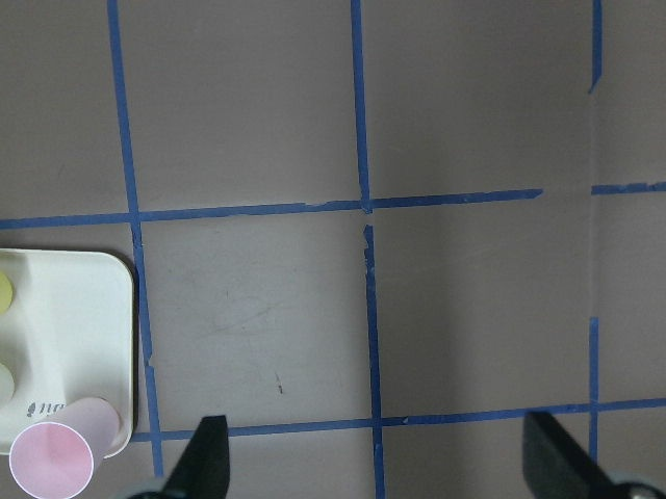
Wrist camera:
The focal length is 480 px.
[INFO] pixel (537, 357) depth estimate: 524mm
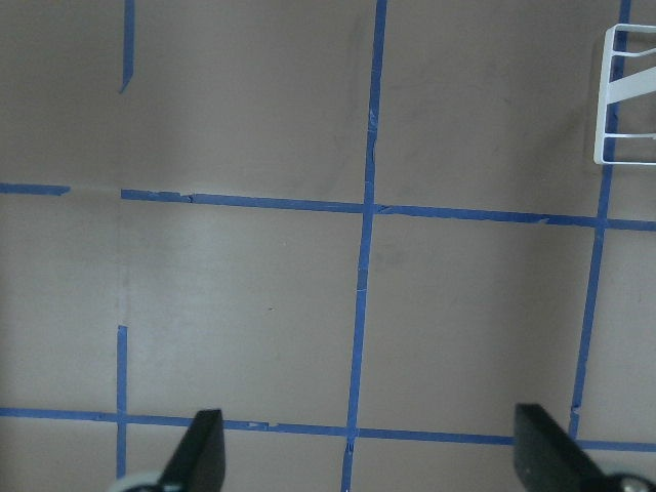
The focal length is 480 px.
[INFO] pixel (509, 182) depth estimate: 479mm
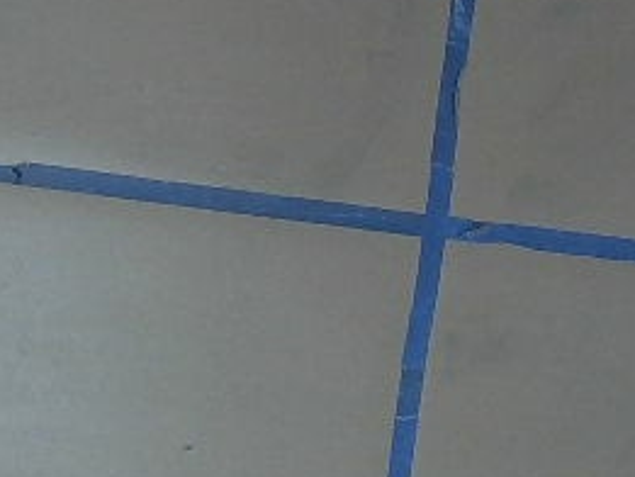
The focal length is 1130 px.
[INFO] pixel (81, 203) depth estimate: 487mm
